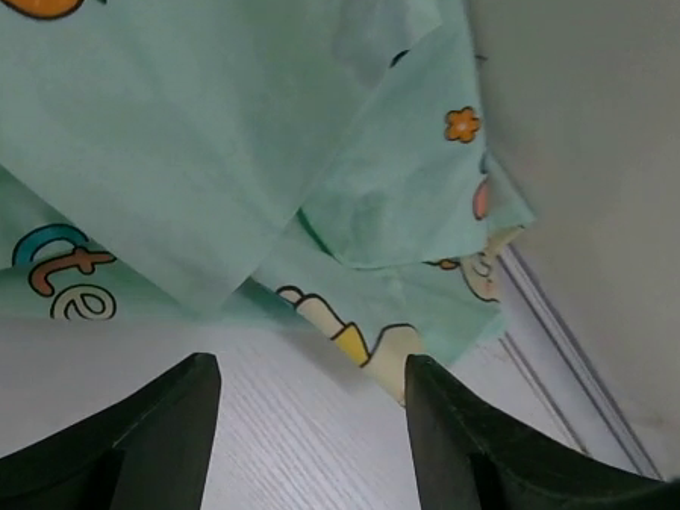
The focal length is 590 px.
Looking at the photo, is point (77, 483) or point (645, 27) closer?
point (77, 483)

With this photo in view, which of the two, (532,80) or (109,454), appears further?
(532,80)

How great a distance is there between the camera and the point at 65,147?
168 mm

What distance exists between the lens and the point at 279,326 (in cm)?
24.4

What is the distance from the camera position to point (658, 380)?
304mm

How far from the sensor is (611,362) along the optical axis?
1.054ft

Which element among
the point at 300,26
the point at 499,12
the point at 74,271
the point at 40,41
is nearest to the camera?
the point at 40,41

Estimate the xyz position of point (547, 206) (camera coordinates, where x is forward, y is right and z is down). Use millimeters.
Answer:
(288, 100, -23)

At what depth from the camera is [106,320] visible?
0.688 feet

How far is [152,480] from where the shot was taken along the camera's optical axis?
0.093 metres

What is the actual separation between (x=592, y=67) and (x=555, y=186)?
0.205ft

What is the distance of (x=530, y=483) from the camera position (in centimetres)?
6.5

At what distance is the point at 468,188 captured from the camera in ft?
0.889

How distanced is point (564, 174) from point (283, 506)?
7.49 inches

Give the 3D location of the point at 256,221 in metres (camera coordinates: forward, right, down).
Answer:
(0.197, -0.028, -0.011)

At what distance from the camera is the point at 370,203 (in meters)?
0.264

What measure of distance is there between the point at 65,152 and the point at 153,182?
1.02 inches

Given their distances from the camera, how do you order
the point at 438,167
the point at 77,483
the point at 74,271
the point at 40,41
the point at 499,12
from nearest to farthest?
1. the point at 77,483
2. the point at 40,41
3. the point at 74,271
4. the point at 499,12
5. the point at 438,167

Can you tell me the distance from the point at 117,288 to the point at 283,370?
7.9 centimetres

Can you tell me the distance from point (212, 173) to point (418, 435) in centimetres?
10.9

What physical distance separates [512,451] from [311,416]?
0.591ft

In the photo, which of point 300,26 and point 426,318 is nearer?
point 300,26

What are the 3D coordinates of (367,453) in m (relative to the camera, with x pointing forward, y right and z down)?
(0.263, 0.012, 0.090)
